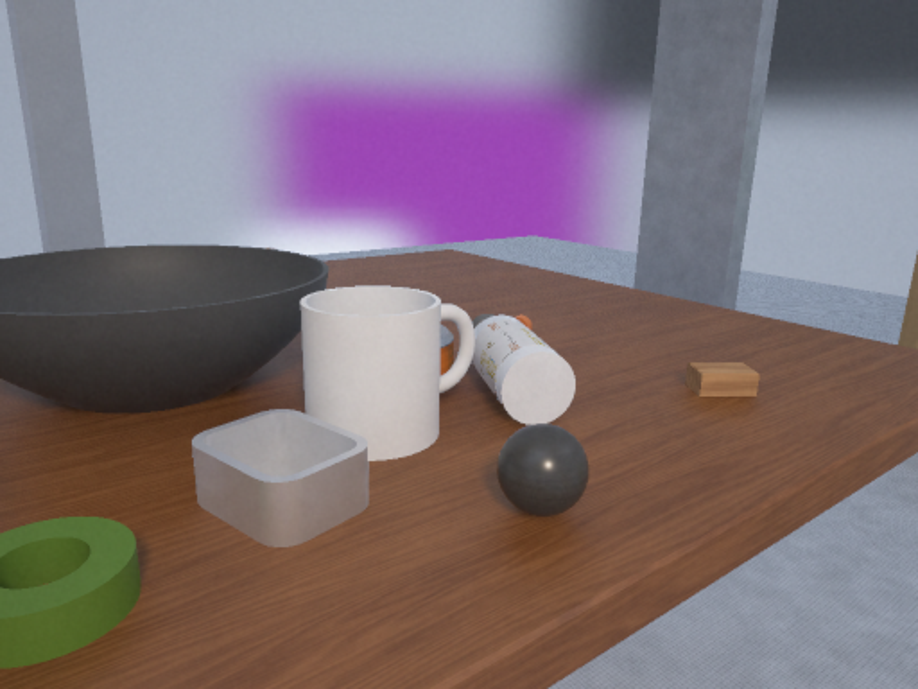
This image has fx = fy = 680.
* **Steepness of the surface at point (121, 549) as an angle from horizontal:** 1°
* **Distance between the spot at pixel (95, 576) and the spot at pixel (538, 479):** 174mm
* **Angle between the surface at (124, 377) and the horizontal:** 48°
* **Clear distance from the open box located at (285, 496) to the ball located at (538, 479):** 61mm
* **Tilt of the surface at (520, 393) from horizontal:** 90°
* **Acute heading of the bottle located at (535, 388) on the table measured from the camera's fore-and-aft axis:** 12°
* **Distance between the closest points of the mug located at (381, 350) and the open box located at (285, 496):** 17mm
